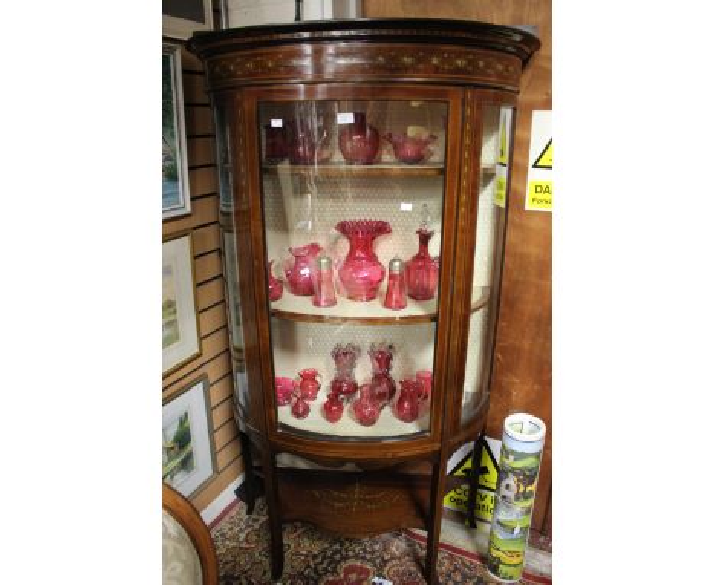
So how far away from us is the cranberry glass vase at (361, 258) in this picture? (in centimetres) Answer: 235.2 centimetres
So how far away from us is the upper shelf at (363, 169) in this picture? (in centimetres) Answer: 218.5 centimetres
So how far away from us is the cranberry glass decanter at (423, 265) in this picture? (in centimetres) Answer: 229.3 centimetres
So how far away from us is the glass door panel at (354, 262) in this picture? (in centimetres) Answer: 235.0 centimetres
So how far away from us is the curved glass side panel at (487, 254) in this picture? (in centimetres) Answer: 238.1 centimetres
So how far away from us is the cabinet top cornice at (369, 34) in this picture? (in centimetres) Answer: 189.3 centimetres
